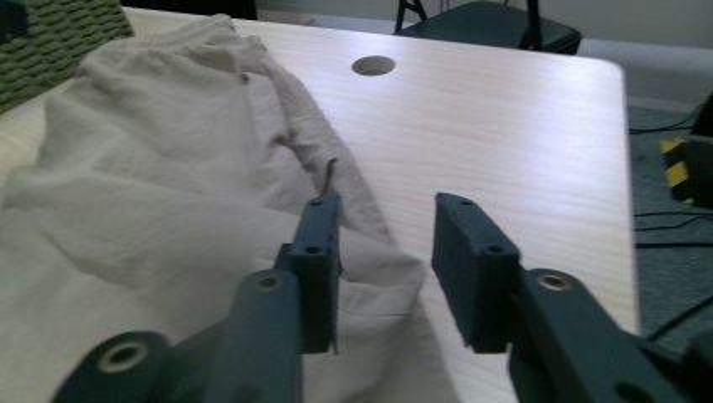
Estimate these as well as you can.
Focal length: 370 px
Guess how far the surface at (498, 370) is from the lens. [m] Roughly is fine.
Depth: 0.18 metres.
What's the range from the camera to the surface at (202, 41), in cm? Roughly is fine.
38 centimetres or so.
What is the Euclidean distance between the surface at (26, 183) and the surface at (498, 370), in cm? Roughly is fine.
It comes to 32 centimetres.
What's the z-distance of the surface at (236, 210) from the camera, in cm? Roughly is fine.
The surface at (236, 210) sits about 21 centimetres away.
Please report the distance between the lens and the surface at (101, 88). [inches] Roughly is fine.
It's roughly 13 inches from the lens.
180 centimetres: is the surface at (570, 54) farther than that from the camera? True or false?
false
